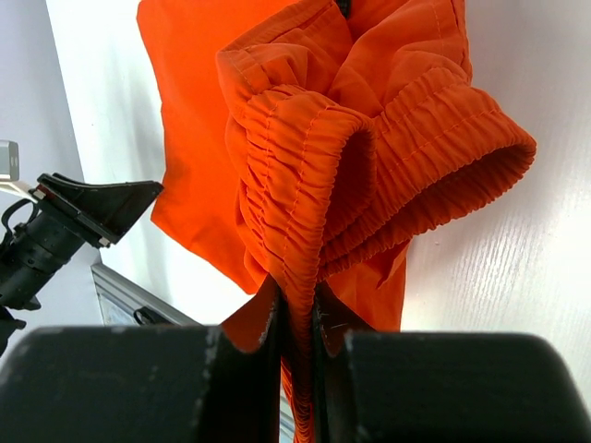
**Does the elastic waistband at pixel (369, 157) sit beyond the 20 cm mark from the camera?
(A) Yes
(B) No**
B

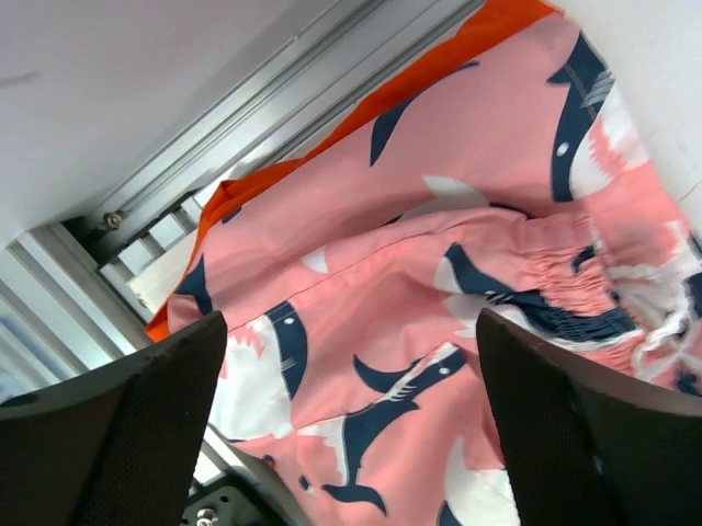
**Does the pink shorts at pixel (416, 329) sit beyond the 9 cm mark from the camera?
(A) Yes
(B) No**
A

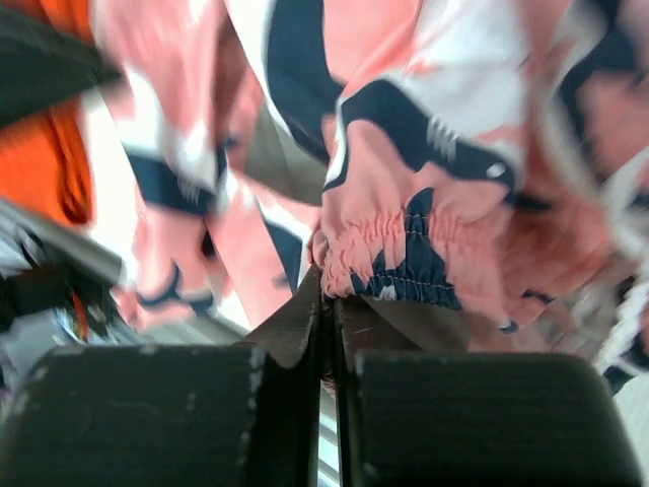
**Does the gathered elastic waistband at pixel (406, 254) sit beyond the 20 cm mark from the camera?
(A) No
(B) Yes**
A

